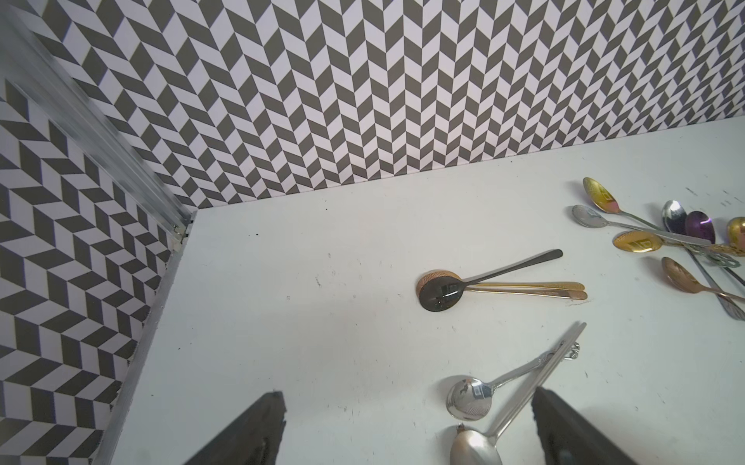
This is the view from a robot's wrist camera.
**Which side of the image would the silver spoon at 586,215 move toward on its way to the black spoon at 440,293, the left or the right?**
left

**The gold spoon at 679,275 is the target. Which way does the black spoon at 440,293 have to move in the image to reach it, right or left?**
right

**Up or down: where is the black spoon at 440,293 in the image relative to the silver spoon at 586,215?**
down

